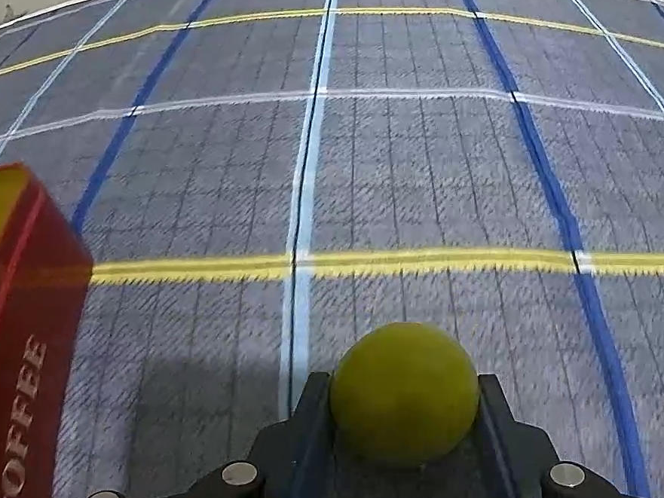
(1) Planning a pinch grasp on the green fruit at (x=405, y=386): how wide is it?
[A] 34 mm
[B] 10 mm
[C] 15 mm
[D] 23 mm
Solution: [A]
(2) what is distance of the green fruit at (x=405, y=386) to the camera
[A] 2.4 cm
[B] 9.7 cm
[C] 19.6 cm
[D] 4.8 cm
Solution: [B]
